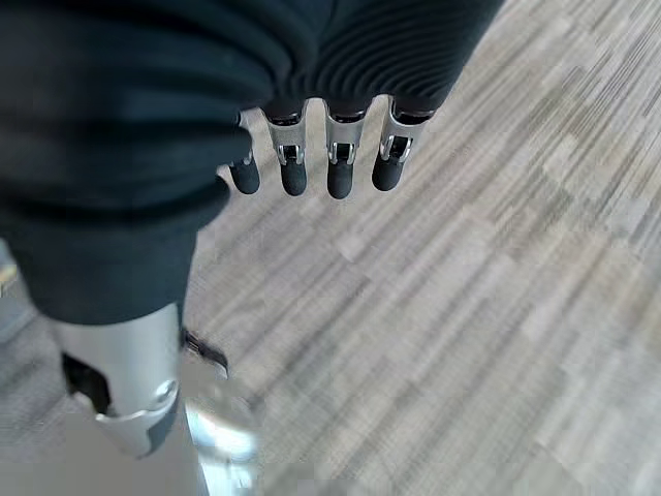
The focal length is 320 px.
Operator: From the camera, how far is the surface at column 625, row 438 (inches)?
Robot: 23.7 inches.
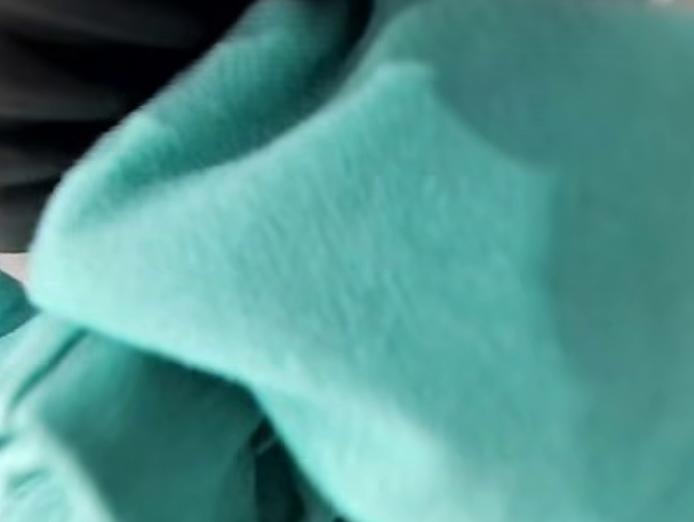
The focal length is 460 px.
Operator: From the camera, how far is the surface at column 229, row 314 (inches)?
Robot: 2.0 inches.
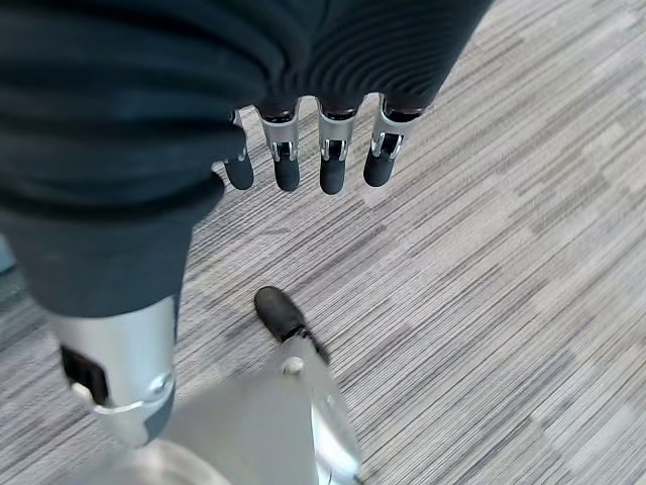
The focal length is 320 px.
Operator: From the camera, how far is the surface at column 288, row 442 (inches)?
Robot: 8.7 inches.
